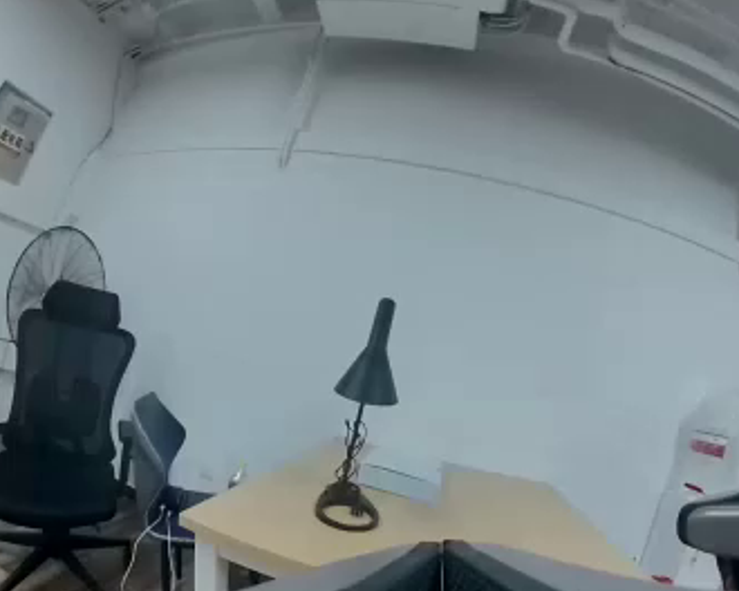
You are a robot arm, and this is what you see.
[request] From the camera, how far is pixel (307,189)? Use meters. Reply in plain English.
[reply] Pixel (307,189) appears at a camera distance of 1.80m.
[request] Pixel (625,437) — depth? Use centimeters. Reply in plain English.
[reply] The depth of pixel (625,437) is 116cm.
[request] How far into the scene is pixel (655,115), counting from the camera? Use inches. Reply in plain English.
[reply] From where the picture was taken, pixel (655,115) is about 61in away.
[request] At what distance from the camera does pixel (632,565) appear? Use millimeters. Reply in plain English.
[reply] The depth of pixel (632,565) is 487mm.
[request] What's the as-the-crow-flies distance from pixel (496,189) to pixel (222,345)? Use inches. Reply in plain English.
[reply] From pixel (496,189) to pixel (222,345) it is 62in.
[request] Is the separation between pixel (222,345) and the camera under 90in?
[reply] Yes
